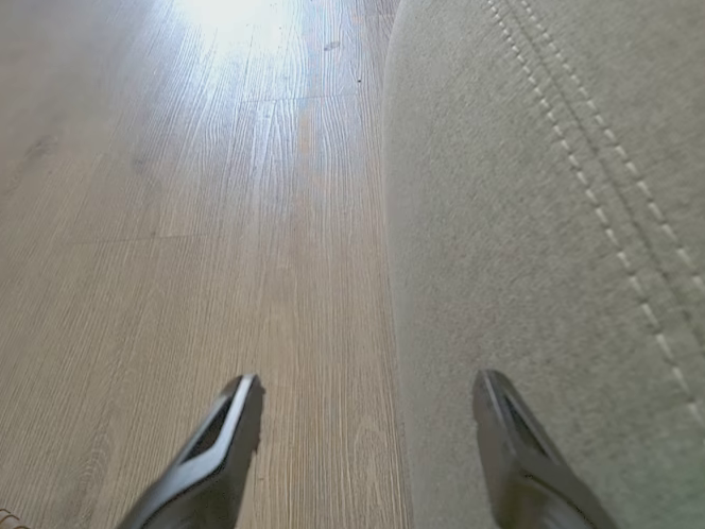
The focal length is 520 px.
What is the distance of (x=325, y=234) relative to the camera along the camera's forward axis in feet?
1.94

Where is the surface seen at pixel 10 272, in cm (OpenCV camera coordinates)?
(-38.3, 1.0, 59.3)

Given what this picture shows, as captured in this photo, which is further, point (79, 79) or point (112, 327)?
point (79, 79)

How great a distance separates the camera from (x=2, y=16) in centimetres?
113.9

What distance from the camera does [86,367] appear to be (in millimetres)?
492

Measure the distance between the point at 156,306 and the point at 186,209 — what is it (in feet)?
0.49

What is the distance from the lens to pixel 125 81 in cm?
88.3

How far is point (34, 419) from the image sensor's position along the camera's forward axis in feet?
1.50

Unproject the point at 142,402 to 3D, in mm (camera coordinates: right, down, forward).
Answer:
(-185, 122, 461)

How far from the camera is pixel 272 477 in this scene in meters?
0.40

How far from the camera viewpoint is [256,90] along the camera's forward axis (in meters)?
0.83

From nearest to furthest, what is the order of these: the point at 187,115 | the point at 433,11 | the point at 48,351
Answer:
the point at 433,11 < the point at 48,351 < the point at 187,115

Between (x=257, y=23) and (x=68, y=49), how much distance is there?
34.9cm

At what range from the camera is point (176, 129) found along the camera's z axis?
0.77 m

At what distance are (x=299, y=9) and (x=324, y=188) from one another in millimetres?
551

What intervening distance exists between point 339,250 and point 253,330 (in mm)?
132

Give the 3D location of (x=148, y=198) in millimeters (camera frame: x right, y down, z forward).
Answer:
(-253, -81, 665)

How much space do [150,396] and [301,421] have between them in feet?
0.46

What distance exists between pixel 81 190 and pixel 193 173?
14.4cm

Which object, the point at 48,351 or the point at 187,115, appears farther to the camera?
the point at 187,115

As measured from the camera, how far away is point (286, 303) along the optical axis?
1.728 ft

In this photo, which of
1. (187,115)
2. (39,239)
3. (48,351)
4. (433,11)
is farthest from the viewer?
(187,115)
